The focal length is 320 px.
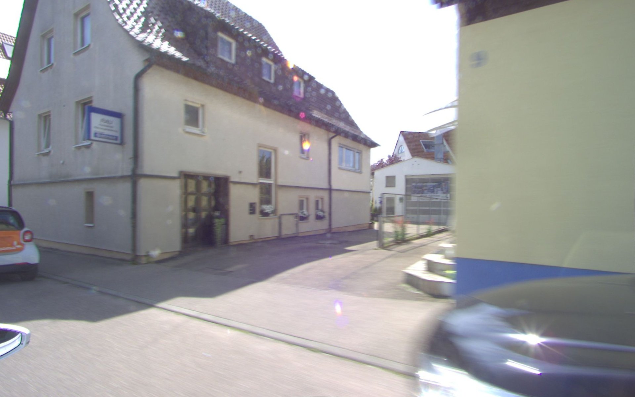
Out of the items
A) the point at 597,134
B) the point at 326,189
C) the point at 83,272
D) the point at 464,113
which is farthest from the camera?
the point at 326,189

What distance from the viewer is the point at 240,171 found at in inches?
422

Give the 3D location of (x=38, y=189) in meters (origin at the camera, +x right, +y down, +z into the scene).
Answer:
(-9.78, -0.52, 11.35)

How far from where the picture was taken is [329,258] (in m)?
8.61

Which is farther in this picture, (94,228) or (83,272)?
(94,228)

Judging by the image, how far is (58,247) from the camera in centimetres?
1066

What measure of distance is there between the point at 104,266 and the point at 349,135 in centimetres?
1214

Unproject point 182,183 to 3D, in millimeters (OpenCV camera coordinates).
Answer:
(-3698, -540, 8833)

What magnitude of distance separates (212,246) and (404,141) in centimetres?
4642

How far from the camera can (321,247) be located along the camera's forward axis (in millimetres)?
10554

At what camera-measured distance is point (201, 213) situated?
9.81 m

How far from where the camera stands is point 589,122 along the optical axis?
11.8 ft

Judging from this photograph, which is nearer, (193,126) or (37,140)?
(193,126)

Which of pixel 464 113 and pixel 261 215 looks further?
pixel 261 215

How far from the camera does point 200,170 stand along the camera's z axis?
9.45 metres

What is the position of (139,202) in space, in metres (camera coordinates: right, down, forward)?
(-4.39, -0.05, 8.00)

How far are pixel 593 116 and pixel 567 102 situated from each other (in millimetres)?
295

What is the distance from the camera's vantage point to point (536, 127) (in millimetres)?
3847

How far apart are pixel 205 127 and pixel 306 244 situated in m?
4.96

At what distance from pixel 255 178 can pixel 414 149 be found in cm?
4315

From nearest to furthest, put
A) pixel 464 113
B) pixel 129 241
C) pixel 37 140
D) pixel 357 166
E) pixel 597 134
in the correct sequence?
pixel 597 134, pixel 464 113, pixel 129 241, pixel 37 140, pixel 357 166

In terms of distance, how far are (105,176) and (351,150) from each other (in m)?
12.0

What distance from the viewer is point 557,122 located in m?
3.76
